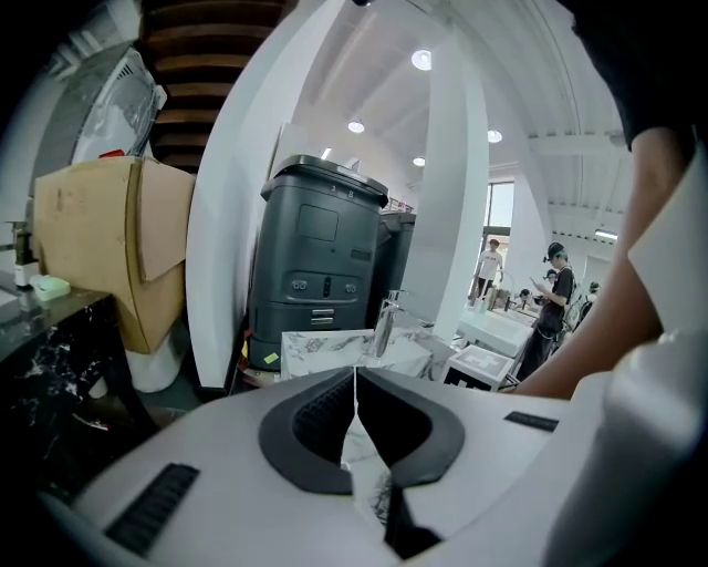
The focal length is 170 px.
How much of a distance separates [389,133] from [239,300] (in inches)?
220.80

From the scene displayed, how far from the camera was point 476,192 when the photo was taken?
0.537 meters

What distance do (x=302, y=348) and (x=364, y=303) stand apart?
1.688 ft

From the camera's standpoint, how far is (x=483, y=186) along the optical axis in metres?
0.555

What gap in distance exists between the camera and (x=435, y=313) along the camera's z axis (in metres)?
0.608

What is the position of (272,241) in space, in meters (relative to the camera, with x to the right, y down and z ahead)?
(-0.306, -0.165, 0.585)

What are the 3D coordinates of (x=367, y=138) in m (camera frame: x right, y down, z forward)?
(0.391, -4.093, 3.776)

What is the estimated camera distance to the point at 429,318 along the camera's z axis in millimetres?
629

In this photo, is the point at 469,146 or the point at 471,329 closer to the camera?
the point at 469,146

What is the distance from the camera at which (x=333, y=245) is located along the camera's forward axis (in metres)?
0.669

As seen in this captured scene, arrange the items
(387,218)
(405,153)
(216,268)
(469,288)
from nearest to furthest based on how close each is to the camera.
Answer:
(216,268)
(469,288)
(387,218)
(405,153)

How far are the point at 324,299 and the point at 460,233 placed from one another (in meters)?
0.599

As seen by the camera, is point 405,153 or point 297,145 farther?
point 405,153

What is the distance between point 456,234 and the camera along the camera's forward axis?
1.784 ft

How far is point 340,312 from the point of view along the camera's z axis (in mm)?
758

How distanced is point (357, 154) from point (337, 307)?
475.0 cm

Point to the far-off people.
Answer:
(552, 297)

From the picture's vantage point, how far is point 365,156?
3.871m
